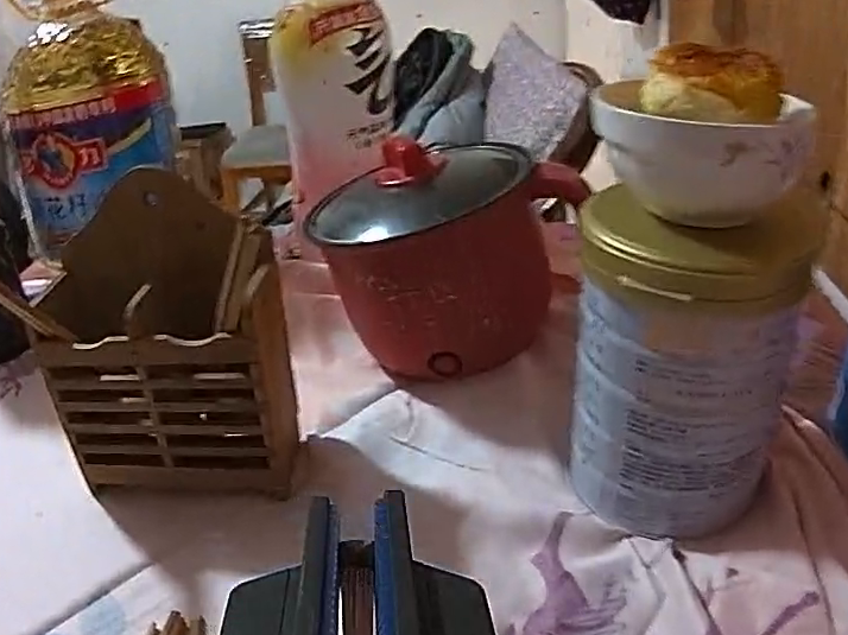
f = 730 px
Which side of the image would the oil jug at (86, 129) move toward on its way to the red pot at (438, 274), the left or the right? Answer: right
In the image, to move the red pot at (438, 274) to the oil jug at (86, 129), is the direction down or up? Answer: up
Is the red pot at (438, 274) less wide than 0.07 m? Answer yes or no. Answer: no
